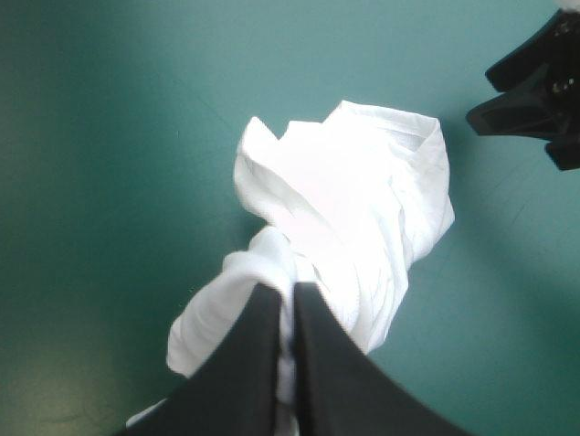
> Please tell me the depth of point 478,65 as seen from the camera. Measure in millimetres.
approx. 418 mm
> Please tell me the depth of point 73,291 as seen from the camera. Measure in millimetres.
approx. 351 mm
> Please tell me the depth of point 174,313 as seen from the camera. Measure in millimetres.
approx. 354 mm
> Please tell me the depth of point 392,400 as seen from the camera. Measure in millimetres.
approx. 69 mm
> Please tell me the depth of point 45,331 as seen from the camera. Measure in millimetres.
approx. 344 mm
